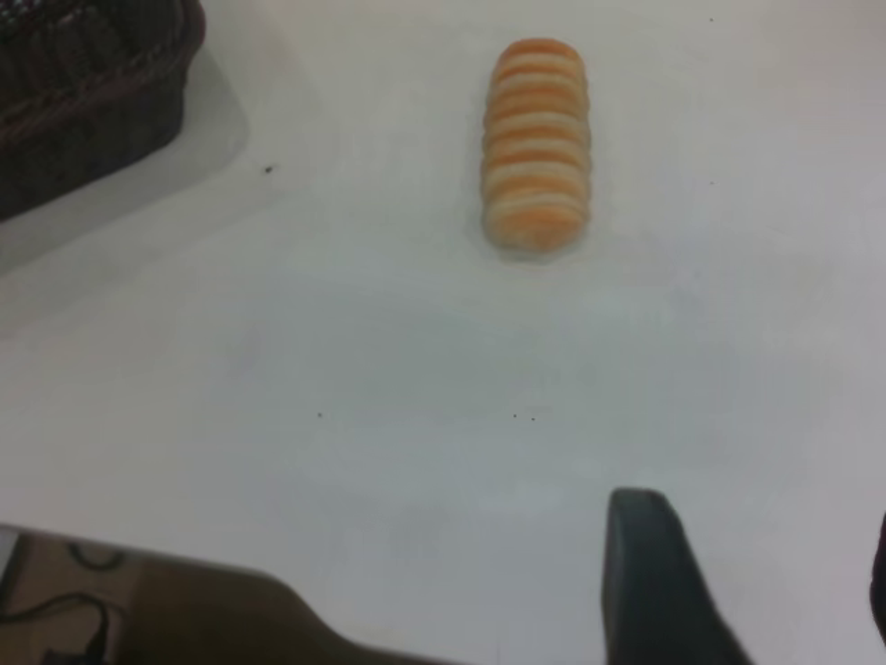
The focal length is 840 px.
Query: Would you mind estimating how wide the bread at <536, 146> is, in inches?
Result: The bread at <536, 146> is roughly 2.5 inches across.
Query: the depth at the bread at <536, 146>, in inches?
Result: Seen from the camera, the bread at <536, 146> lies at a depth of 18.8 inches.
